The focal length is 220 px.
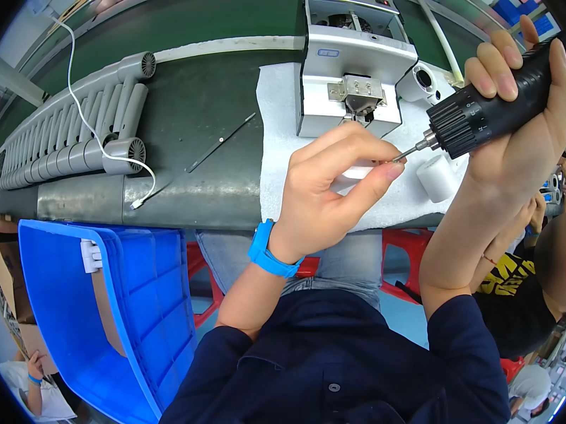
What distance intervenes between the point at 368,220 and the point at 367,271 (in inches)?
8.66

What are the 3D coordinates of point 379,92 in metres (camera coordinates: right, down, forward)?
(0.106, -0.133, 0.199)

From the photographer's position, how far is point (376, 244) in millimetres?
486

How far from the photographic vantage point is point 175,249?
0.53m

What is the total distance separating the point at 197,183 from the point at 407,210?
320 mm

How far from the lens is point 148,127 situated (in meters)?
0.30

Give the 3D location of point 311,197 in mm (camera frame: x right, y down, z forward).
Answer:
(18, -9, 137)

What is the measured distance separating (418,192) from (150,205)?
0.43m

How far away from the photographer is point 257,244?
7.45 inches

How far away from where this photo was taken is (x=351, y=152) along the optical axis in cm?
11.9

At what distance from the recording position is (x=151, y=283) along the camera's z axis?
398 mm

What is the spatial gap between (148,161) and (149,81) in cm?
16.3

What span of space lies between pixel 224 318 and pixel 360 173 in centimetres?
26.4

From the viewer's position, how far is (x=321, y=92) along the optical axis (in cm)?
22.1

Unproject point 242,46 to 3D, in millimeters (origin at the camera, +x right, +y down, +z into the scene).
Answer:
(-74, -286, 295)

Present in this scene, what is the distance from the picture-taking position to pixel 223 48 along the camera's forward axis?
11.64 inches

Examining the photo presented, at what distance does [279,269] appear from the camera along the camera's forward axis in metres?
0.19

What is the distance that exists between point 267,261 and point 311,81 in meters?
0.20
